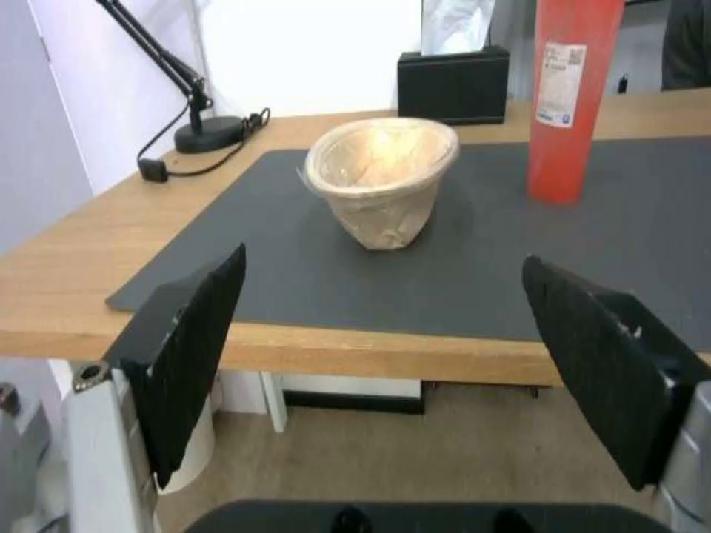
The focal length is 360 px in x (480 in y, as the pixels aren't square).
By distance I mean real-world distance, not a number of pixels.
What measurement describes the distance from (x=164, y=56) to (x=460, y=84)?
0.558 metres

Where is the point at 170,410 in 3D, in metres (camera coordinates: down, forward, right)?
(0.024, 0.082, -0.043)

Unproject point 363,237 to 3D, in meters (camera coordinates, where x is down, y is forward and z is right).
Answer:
(-0.022, 0.333, 0.006)

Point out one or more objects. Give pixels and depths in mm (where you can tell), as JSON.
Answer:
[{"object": "bowl", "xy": [381, 178]}, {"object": "cup", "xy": [569, 95], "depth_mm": 344}]

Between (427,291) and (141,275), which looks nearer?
(427,291)

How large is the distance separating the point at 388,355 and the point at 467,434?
3.192 feet

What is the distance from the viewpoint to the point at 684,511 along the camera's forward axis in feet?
0.228

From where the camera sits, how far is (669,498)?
0.072 metres

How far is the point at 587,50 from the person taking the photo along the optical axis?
325 millimetres

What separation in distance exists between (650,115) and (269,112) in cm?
72.9

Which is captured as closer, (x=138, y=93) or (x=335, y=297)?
(x=335, y=297)

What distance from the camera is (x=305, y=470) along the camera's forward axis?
1065 millimetres

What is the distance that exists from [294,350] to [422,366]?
3.67 inches

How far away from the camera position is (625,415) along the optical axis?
3.19 inches

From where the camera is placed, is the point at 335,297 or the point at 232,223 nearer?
the point at 335,297

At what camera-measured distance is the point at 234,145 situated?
71.3 centimetres

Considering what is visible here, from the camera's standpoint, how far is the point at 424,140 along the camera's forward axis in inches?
16.41

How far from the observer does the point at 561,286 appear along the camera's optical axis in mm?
104
